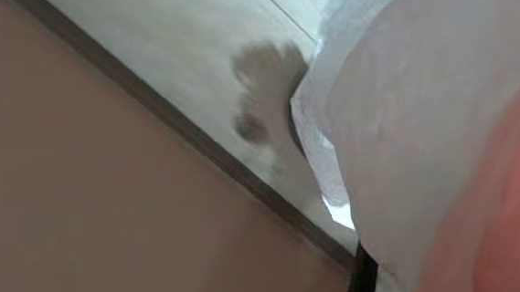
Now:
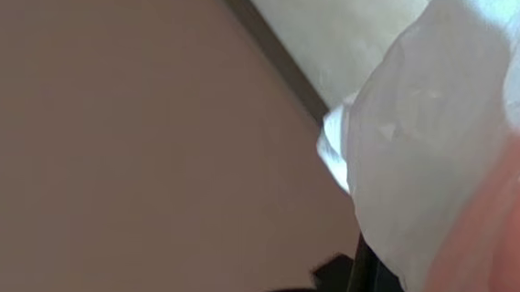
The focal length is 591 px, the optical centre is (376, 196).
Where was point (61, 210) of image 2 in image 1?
out of view
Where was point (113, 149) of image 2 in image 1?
out of view
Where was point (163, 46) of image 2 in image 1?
[18, 99]
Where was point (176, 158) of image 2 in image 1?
[58, 202]
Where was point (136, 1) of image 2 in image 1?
out of view
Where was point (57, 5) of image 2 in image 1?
out of view
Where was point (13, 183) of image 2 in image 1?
out of view
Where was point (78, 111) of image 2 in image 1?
out of view
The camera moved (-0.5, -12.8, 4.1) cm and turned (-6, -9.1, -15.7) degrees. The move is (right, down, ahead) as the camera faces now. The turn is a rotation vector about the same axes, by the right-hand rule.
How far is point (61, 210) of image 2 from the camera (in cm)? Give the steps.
In image 1: out of view, so can't triangulate
Depth ≈ 73.8 cm
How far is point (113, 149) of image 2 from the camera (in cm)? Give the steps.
In image 1: out of view, so can't triangulate
Depth ≈ 78.4 cm
